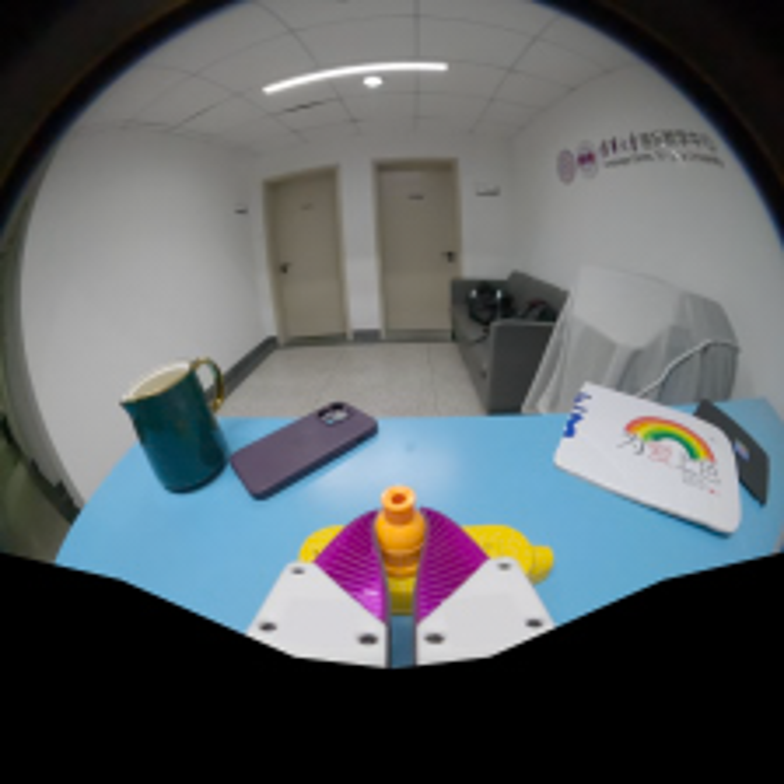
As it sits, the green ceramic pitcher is 4.5 in tall.
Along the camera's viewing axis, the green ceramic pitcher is 9.4 in out.
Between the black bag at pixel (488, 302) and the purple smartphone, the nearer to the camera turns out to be the purple smartphone.
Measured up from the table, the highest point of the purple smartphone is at 0.6 in.
